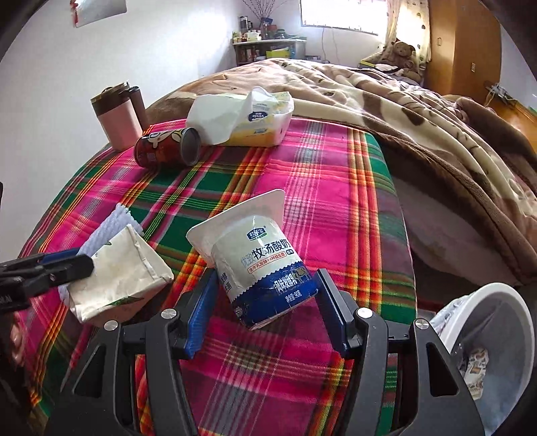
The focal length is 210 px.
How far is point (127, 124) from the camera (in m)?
0.300
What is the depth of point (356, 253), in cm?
15.1
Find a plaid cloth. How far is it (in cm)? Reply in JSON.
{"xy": [278, 379], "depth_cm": 10.0}
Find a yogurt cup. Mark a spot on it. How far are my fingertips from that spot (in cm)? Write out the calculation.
Where the fingertips would meet: pixel (264, 279), depth ~ 12.9 cm
Yogurt cup: pixel (263, 276), depth ~ 9.6 cm
Forward = object depth - fingertip depth = 9.6 - 12.9 = -3.3 cm
Right of the fingertips ~ -0.1 cm
Down from the fingertips ~ -1.1 cm
Distance = sqrt(forward**2 + right**2 + down**2) = sqrt((-3.3)**2 + (-0.1)**2 + (-1.1)**2) = 3.5 cm
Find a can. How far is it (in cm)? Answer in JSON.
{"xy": [172, 149], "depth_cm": 21.8}
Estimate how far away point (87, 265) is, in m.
0.113
